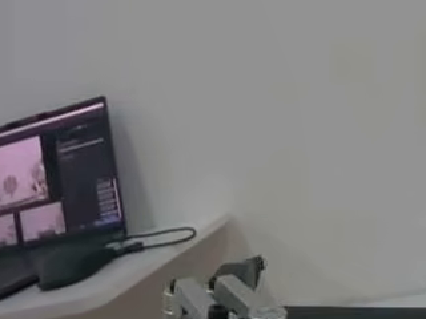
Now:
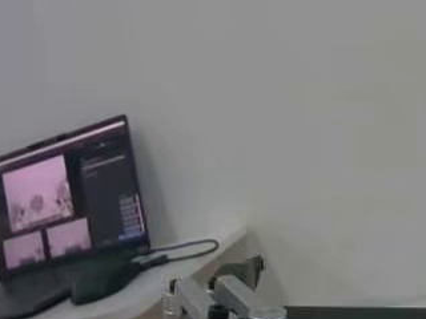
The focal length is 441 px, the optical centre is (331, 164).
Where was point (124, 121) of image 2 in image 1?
[103, 103]
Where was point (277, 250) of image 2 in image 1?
[259, 243]
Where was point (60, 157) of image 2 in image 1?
[36, 138]
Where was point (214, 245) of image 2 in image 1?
[192, 233]
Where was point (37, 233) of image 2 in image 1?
[10, 216]
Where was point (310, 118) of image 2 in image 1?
[296, 107]
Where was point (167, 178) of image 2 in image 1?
[147, 164]
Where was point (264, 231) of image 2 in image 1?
[246, 224]
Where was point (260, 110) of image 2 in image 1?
[245, 97]
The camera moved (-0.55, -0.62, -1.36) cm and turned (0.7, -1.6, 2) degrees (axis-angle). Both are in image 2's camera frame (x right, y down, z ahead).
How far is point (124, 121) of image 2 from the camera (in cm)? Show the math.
In image 1: (103, 103)
Lens distortion: small
Without the rotation = (103, 103) rotated by (-0.7, 1.6, -2) degrees = (117, 117)
Disparity in x = 117 - 124 = -7 px, too small to triangulate
Depth: about 83.2 cm
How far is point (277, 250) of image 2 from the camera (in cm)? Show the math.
In image 1: (259, 243)
Lens distortion: small
Without the rotation = (259, 243) rotated by (-0.7, 1.6, -2) degrees = (274, 250)
Disparity in x = 274 - 277 = -3 px, too small to triangulate
Depth: about 79.3 cm
